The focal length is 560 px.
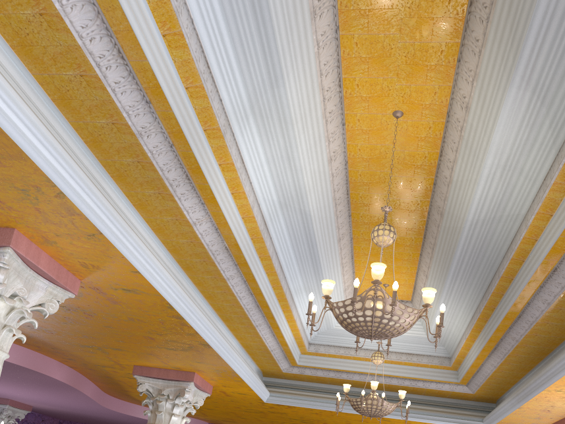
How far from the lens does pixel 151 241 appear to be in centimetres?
560

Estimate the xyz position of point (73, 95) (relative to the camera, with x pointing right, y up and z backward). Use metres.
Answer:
(-1.33, 0.71, -3.86)

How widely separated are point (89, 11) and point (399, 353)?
7685 millimetres

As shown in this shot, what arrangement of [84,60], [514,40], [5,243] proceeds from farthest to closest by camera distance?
[5,243]
[514,40]
[84,60]

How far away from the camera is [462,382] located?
921cm

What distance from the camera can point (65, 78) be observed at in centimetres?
371

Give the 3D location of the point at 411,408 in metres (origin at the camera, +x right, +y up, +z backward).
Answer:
(2.33, -3.46, -9.68)

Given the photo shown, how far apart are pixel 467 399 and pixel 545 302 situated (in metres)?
4.95

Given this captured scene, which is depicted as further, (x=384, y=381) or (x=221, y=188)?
(x=384, y=381)

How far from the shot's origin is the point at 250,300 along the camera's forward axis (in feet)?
23.0

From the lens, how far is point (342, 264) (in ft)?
25.7

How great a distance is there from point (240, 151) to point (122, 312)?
237 centimetres

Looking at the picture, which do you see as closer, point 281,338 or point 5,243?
point 5,243

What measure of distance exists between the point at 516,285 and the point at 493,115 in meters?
2.10

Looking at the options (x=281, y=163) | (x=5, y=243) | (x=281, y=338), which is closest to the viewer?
(x=5, y=243)

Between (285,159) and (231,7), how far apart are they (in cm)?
163

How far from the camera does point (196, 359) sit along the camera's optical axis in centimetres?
770

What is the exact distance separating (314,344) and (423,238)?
11.4 feet

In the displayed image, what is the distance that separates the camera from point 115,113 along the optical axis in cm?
395

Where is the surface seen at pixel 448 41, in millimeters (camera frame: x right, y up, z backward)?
(1214, 1203, -4587)

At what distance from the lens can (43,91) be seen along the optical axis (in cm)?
386

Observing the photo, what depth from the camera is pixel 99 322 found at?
6.62 metres

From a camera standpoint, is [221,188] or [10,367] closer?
[221,188]
